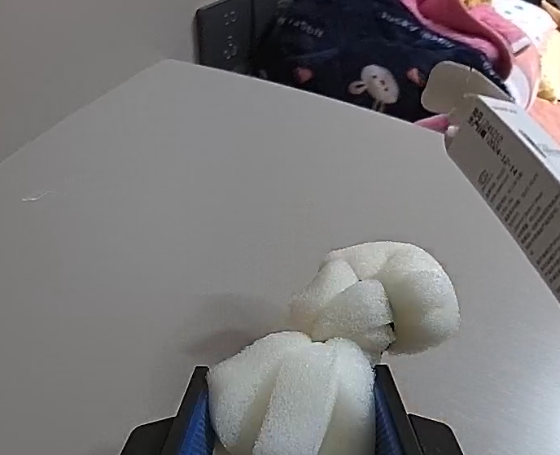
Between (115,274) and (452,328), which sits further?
(115,274)

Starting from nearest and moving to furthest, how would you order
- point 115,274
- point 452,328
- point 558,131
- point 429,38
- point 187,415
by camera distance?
point 187,415, point 452,328, point 115,274, point 429,38, point 558,131

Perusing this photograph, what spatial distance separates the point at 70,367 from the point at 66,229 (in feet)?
0.32

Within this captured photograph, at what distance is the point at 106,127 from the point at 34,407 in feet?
0.76

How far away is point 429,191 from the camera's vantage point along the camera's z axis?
0.30 metres

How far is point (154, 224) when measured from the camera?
27.8 centimetres

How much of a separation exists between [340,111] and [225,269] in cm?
18.0

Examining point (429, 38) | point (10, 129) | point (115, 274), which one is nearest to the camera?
point (115, 274)

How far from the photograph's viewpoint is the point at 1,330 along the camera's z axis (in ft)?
0.72

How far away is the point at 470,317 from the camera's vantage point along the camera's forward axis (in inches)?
9.05

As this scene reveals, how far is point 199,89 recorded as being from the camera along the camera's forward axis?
15.92 inches

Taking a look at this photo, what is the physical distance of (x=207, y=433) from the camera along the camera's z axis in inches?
3.87

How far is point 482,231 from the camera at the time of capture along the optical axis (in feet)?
0.91

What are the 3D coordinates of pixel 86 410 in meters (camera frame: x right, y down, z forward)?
(-0.083, 0.076, 0.192)

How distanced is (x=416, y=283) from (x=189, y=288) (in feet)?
0.50

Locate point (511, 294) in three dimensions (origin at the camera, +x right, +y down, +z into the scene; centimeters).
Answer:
(12.0, 3.3, 24.1)

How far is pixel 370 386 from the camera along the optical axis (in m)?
0.10

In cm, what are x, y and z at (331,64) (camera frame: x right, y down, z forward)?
(5.2, -16.8, 49.8)

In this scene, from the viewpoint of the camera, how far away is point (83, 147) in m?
0.34

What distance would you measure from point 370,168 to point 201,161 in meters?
0.11

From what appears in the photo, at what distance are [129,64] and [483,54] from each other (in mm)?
351

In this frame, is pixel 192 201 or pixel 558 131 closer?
pixel 192 201

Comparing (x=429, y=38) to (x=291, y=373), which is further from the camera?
(x=429, y=38)
